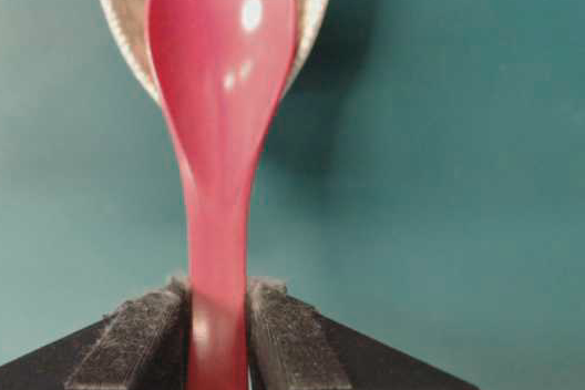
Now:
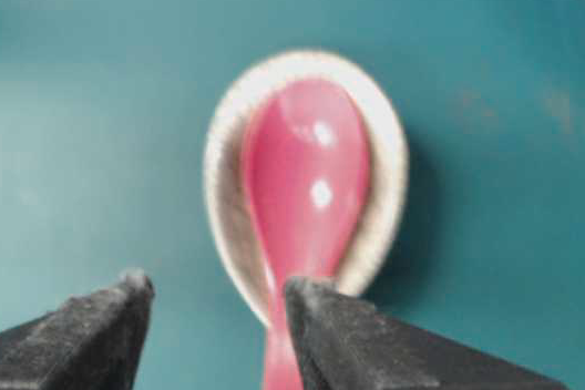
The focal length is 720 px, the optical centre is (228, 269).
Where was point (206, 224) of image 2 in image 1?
[105, 26]
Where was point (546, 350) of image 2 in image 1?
[505, 124]
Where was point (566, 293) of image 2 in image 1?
[525, 55]
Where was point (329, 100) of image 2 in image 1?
out of view
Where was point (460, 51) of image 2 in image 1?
out of view
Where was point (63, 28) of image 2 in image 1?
out of view
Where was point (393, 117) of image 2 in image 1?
out of view
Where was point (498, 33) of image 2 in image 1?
out of view
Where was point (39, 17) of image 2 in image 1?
out of view
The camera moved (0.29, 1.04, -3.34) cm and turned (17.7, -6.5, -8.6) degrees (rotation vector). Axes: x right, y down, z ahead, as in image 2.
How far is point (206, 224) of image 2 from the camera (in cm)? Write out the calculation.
Same point in image 1: (105, 26)
Lens distortion: small
Corrected for the turn = (105, 26) rotated by (-17.7, 6.5, 8.6) degrees = (212, 249)
Shift in y = 249 - 224 = 25 px
Pixels from centre = 249 - 269 = -20 px
Depth = (focal length * move down - pixels from centre * move ahead) / shift = (720 * 1.04 - (-20) * (-3.34)) / 25 = (748.8 - 66.8) / 25 = 682 / 25 = 27.3 cm
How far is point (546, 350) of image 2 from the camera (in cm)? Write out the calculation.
Same point in image 1: (505, 124)
Lens distortion: small
Corrected for the turn = (505, 124) rotated by (-17.7, 6.5, 8.6) degrees = (605, 398)
Shift in x = 605 - 546 = 59 px
Pixels from centre = 605 - 228 = 377 px
Depth = (focal length * move right - pixels from centre * move ahead) / shift = (720 * 0.29 - 377 * (-3.34)) / 59 = (208.8 - (-1259.18)) / 59 = 1467.98 / 59 = 24.9 cm
